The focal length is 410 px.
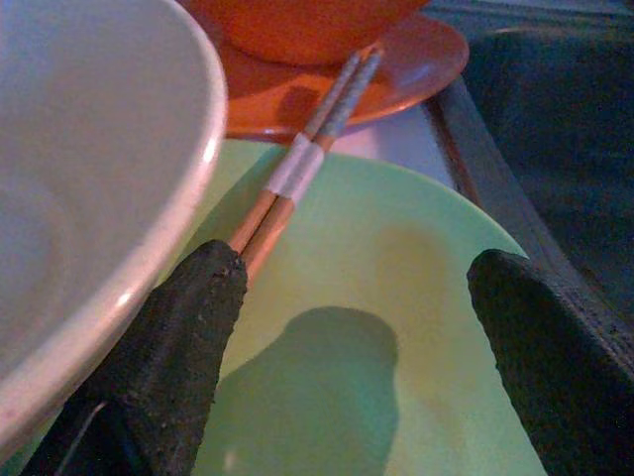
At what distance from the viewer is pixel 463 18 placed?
33.8 cm

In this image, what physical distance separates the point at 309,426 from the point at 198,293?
0.180ft

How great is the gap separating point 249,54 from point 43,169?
5.03 inches

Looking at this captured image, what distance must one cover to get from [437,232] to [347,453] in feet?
0.250

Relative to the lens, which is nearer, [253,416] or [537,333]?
[537,333]

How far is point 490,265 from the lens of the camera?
0.302 ft

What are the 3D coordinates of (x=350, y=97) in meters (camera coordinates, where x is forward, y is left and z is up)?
(0.189, -0.014, 0.066)

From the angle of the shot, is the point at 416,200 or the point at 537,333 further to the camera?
the point at 416,200

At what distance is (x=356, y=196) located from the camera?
0.149 metres

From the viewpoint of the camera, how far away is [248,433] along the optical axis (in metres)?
0.103

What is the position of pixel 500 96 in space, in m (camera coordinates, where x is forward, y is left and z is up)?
(0.352, -0.160, 0.125)

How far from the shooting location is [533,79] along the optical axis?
1.155 feet

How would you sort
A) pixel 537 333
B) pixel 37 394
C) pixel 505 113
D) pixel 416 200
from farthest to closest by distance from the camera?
pixel 505 113, pixel 416 200, pixel 537 333, pixel 37 394

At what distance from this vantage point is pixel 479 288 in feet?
0.317

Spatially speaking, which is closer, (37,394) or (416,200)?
(37,394)

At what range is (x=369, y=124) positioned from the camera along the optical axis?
8.36 inches

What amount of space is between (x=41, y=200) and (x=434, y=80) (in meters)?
0.200

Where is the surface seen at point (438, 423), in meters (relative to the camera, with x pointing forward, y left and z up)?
(0.105, -0.031, -0.049)

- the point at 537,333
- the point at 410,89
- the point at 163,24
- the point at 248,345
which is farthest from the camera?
the point at 410,89

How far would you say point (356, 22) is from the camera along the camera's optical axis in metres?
0.174

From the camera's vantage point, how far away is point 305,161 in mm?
151

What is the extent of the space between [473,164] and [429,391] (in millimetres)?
132

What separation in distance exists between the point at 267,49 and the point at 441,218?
125 millimetres
